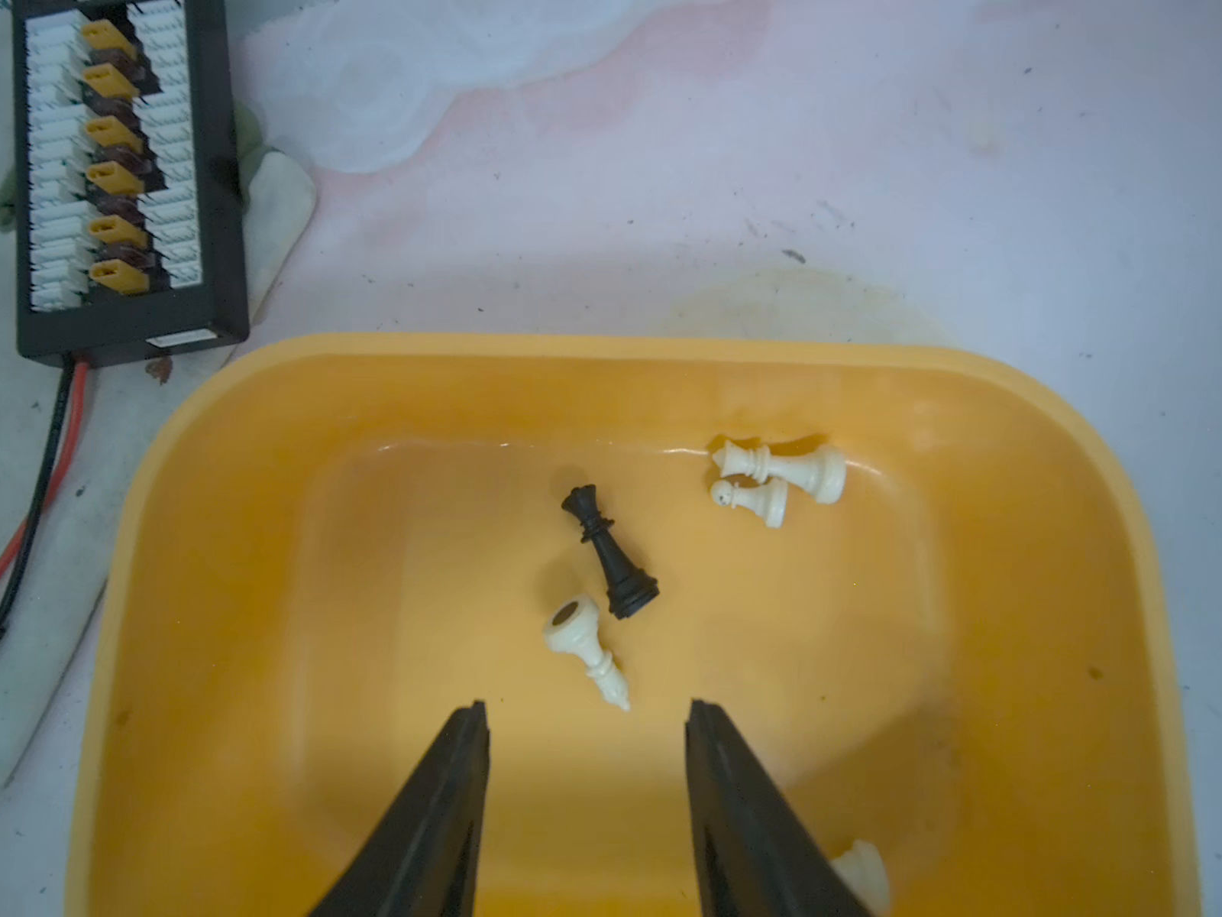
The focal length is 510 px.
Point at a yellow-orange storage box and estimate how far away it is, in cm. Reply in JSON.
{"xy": [578, 346], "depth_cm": 12.7}
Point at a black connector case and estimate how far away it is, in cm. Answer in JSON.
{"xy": [117, 175], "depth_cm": 17.3}
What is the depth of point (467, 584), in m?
0.180
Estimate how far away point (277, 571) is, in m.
0.169
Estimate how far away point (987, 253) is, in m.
0.200
